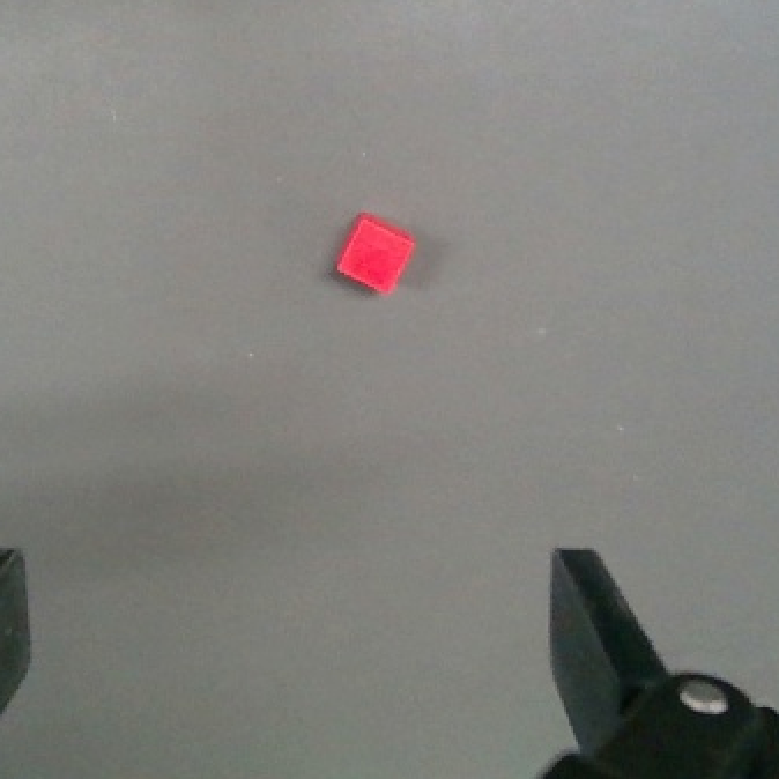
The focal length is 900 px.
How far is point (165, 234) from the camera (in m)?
0.573
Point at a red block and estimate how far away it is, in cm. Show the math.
Pixel: (377, 250)
Edge pixels: (361, 284), (390, 226)
Apparent span = sqrt((390 - 361)**2 + (284 - 226)**2) = 65 px
Actual span ~ 4.1 cm
Depth = focal length * actual span / apparent span = 900 * 4.1 / 65 = 56.8 cm
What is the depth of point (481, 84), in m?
0.558
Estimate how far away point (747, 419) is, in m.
0.591
